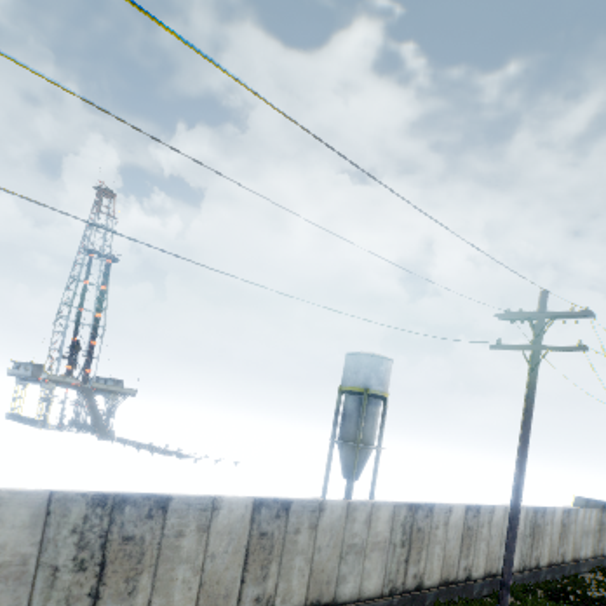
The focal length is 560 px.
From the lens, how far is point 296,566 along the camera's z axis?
44.4 ft

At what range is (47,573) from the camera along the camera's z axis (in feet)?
29.6

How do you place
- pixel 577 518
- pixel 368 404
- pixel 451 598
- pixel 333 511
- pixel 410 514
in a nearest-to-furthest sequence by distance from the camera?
pixel 333 511 < pixel 410 514 < pixel 451 598 < pixel 577 518 < pixel 368 404

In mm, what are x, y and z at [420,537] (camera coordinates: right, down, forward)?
(3940, 8015, 17888)

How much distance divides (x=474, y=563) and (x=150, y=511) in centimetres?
1534

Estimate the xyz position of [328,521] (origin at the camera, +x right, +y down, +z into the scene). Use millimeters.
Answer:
(679, 6069, 14489)

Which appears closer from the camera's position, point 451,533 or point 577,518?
point 451,533

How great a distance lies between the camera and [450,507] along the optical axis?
19.4 metres

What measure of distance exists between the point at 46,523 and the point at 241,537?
4669 mm

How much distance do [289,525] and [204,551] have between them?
2676mm

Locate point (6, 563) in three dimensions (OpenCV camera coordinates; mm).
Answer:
(-4922, 4364, 8554)

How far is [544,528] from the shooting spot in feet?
85.5

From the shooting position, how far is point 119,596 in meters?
9.94

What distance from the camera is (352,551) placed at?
1522 centimetres

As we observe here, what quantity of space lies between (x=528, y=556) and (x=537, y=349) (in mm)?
15872

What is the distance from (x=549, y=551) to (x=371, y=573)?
15389 mm

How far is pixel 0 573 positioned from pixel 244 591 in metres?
5.71

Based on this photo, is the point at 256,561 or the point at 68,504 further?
the point at 256,561

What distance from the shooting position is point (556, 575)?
27.2 m

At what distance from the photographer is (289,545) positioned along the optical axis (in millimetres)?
13380

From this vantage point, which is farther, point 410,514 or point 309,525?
point 410,514

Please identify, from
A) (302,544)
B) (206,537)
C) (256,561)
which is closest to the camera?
(206,537)

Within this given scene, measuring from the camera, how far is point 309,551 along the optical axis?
13892mm
